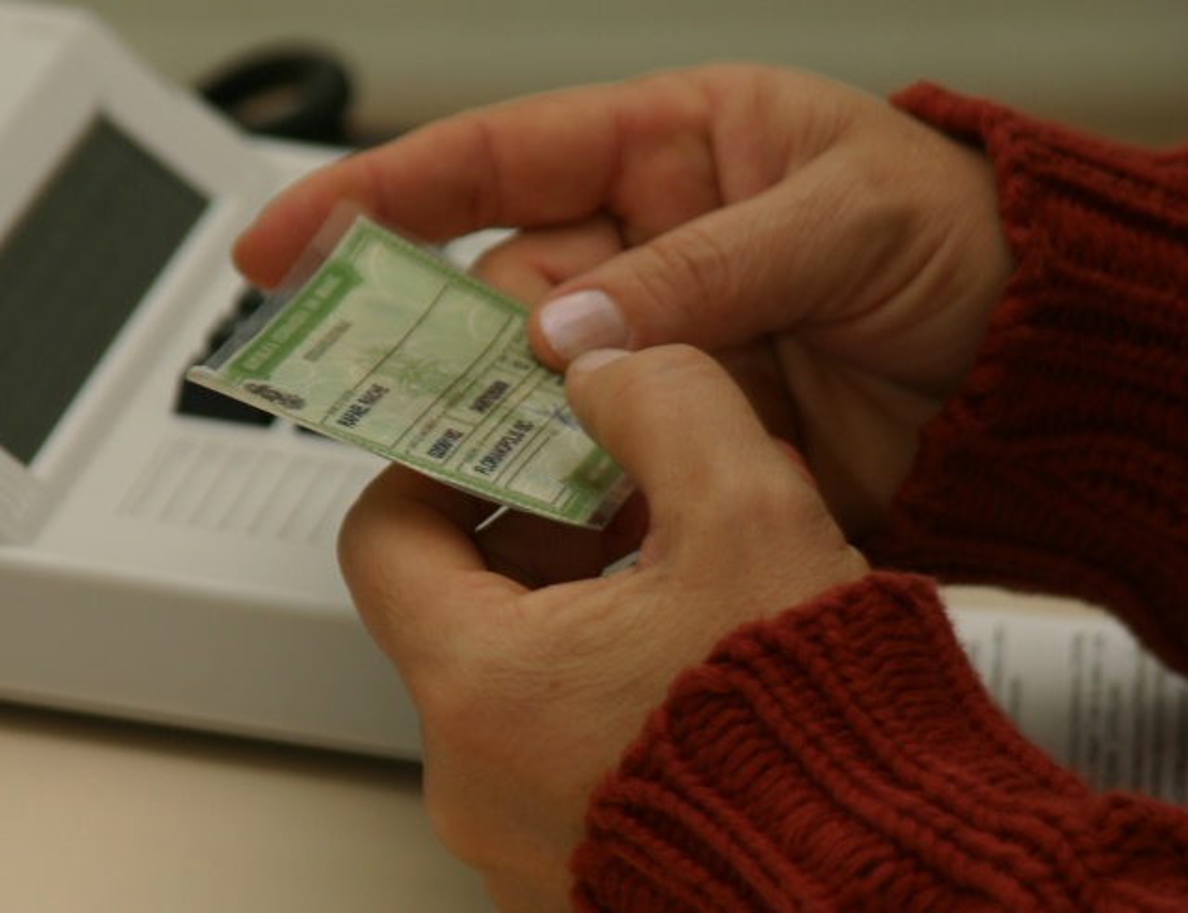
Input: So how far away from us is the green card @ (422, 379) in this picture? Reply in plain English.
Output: I'd estimate 47.0 centimetres.
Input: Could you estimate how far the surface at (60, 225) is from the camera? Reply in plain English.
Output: I'd estimate 54.3 centimetres.
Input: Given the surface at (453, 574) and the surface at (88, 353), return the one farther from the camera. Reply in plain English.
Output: The farther one is the surface at (88, 353).
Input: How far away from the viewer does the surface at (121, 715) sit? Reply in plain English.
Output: Depth: 50.4 centimetres.
